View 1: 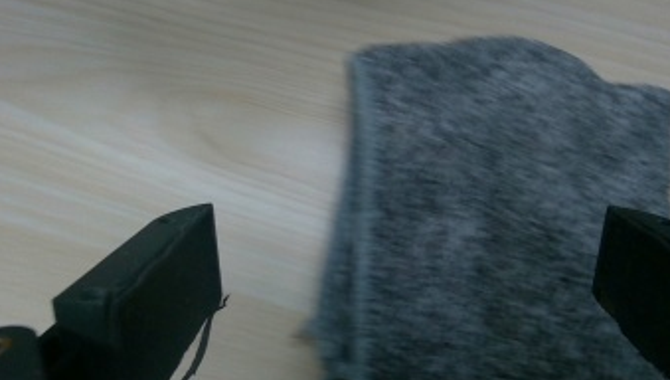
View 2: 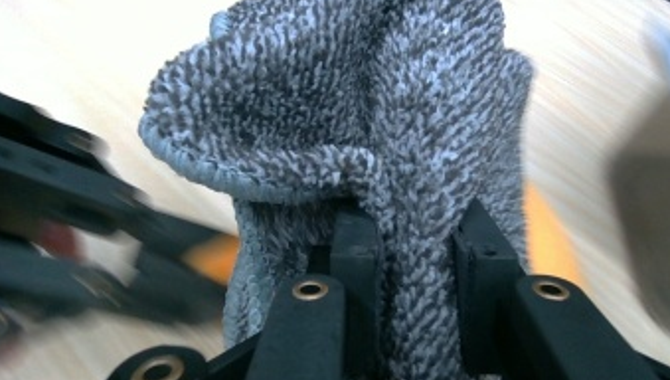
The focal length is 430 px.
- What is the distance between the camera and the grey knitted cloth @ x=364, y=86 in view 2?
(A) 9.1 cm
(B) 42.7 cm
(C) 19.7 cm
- (A)
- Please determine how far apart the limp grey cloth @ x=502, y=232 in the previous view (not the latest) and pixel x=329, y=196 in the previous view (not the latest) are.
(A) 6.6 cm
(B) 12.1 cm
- (A)
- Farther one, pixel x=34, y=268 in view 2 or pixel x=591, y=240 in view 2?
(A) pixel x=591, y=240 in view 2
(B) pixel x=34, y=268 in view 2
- (A)
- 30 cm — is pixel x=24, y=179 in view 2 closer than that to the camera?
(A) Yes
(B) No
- (A)
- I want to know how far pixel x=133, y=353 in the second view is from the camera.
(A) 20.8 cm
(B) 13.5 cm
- (A)
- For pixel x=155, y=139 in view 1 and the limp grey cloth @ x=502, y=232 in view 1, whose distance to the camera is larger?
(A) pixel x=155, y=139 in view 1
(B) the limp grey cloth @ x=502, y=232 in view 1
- (A)
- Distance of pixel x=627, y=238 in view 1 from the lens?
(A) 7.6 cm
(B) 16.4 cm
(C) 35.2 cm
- (A)
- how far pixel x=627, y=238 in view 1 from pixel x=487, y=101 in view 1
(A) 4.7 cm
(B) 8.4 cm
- (B)
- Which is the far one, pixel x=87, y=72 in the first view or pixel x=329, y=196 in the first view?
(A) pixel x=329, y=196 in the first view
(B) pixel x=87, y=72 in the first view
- (B)
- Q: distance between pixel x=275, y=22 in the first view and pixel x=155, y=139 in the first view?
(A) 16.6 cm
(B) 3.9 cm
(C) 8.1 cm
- (C)
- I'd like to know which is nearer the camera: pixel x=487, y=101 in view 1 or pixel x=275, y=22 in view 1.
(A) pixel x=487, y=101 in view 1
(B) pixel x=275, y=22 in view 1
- (A)
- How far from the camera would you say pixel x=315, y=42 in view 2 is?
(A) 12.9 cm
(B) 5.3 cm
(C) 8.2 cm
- (C)
